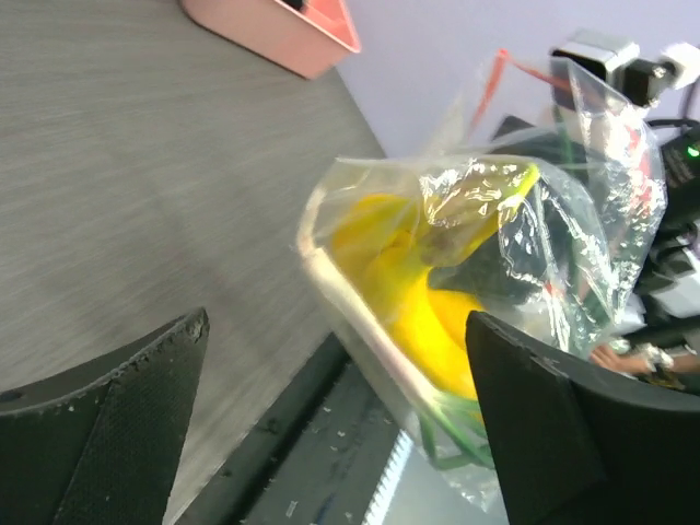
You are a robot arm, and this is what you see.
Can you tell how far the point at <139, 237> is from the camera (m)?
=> 0.330
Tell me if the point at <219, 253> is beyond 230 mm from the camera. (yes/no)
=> Yes
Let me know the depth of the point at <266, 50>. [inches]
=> 21.3
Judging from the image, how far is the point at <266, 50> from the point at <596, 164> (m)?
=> 0.447
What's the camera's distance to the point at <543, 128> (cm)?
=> 25.4
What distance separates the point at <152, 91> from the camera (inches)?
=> 15.5
